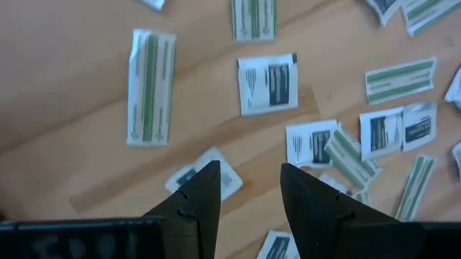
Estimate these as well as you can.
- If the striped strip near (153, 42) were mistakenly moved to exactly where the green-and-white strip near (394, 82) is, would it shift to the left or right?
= right
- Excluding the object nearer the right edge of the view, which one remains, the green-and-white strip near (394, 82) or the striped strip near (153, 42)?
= the striped strip
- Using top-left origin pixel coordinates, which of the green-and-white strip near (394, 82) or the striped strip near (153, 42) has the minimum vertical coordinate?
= the striped strip
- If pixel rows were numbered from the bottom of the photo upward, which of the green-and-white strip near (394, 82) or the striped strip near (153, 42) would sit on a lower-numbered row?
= the green-and-white strip
